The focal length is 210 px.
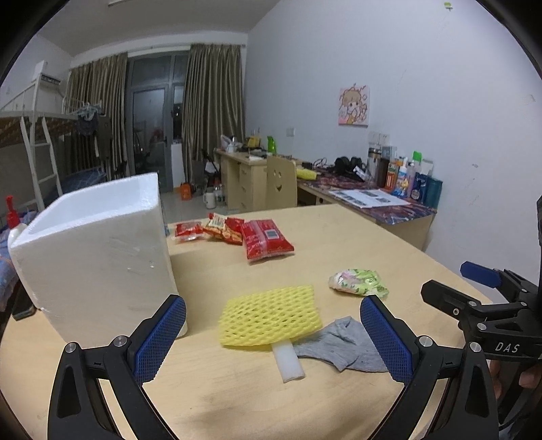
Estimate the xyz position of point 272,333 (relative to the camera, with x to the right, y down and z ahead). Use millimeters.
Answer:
(0, 100, 197)

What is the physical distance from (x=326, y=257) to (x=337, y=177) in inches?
35.36

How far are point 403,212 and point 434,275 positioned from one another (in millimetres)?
413

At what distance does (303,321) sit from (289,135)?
217.8 centimetres

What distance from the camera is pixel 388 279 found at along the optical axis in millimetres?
328

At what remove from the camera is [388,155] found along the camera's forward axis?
98.7 centimetres

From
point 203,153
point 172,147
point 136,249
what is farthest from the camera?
point 172,147

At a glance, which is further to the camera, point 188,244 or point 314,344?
point 188,244

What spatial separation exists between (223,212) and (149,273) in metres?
2.48

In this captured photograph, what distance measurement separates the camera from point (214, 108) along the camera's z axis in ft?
9.72

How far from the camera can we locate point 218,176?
2857mm

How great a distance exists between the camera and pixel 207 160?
282.6 cm

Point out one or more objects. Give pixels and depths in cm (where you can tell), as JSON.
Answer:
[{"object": "white foam box", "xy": [98, 250], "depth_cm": 12.5}, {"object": "crumpled green floral packet", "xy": [359, 283], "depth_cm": 28.6}, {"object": "white foam strip", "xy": [288, 362], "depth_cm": 18.4}, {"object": "grey sock", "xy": [342, 345], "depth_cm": 19.5}, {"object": "wooden table", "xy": [339, 237], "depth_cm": 46.6}, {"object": "yellow foam net sleeve", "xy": [269, 316]}]

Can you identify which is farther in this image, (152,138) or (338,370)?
(152,138)

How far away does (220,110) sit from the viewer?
303.3 cm

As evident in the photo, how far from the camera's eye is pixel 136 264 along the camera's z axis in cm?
15.0

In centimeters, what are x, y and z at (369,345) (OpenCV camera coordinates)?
(11.2, 12.7, 20.0)

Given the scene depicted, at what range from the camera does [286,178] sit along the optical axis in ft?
3.26
